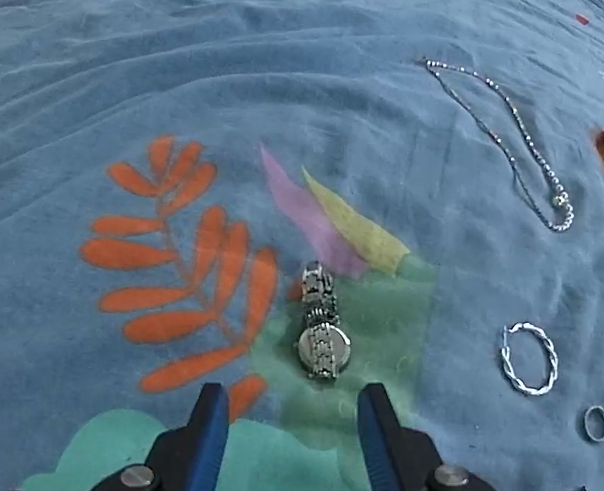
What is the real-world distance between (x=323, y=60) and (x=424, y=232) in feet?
0.478

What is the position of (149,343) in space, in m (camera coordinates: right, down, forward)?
(-0.063, 0.040, 0.166)

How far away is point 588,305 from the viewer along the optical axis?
8.49 inches

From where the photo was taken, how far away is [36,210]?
18.8 centimetres

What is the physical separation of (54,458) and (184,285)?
0.305 feet

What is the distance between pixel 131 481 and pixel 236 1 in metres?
0.352

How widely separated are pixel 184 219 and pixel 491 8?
1.611 feet

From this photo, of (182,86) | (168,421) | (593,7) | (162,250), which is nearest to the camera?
(168,421)

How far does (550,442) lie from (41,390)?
232mm

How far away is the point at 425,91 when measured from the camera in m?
0.286

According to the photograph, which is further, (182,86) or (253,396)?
(182,86)

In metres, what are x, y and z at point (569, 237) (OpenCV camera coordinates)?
(0.171, -0.008, 0.240)

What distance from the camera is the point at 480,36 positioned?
0.372 metres

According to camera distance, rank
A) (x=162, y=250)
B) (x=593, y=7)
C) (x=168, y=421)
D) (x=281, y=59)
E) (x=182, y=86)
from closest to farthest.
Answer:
(x=168, y=421) < (x=162, y=250) < (x=182, y=86) < (x=281, y=59) < (x=593, y=7)

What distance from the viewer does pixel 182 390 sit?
16.0cm

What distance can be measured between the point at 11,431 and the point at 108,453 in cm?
4.5

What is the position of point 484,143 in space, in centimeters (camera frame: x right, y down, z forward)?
(12.3, -7.1, 26.9)

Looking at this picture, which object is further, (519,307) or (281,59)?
(281,59)

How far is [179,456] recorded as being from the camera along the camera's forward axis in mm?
81

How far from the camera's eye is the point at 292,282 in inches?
7.60

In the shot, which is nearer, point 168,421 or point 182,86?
point 168,421

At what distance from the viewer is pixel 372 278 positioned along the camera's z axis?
0.201m

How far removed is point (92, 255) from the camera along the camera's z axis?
0.181 meters
